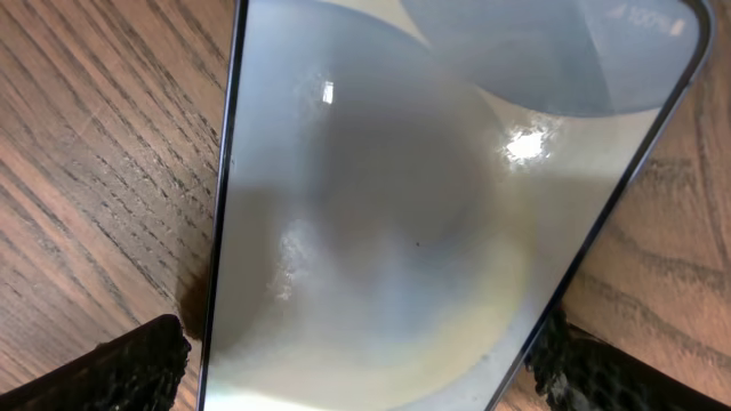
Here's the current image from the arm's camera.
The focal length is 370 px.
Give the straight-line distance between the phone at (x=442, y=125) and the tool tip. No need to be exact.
Approximately 0.06m.

